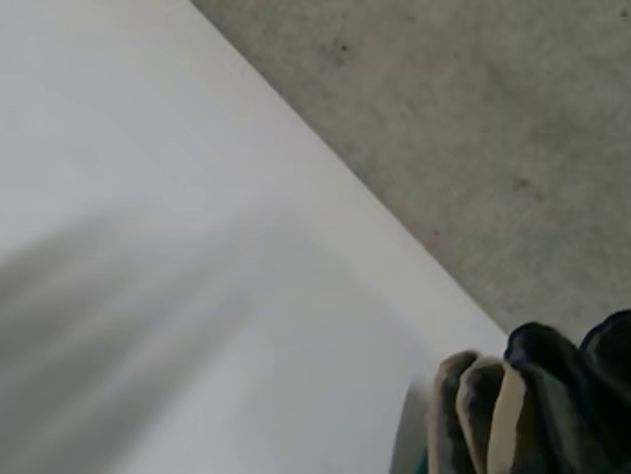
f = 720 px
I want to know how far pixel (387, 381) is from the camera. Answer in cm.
Close to 47.2cm.
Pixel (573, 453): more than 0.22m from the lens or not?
yep
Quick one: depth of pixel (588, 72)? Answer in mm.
Looks like 631mm.
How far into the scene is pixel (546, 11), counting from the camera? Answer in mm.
Estimated at 624mm.
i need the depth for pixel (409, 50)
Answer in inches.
26.1in or so.
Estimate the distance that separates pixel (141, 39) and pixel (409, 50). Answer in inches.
Roughly 10.0in in a straight line.
